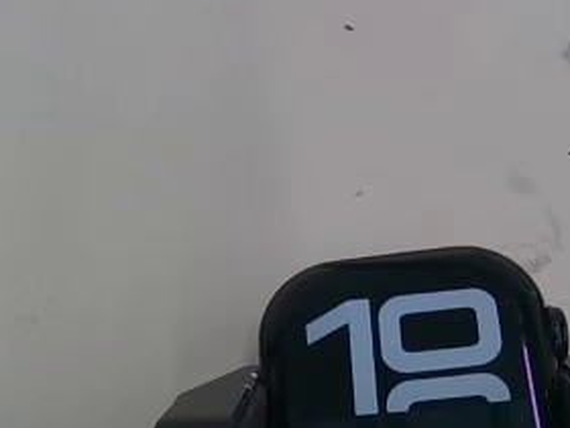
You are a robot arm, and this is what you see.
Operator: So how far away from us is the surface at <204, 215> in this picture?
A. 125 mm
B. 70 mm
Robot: A
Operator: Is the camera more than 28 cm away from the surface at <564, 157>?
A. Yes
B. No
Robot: B
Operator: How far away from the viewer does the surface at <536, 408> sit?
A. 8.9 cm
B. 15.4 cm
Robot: A
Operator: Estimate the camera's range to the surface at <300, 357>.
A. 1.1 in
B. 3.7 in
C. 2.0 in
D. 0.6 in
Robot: B
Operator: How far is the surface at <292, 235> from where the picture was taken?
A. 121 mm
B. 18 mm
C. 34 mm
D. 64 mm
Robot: A
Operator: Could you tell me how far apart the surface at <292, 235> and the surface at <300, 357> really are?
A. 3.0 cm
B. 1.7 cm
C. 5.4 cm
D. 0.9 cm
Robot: A
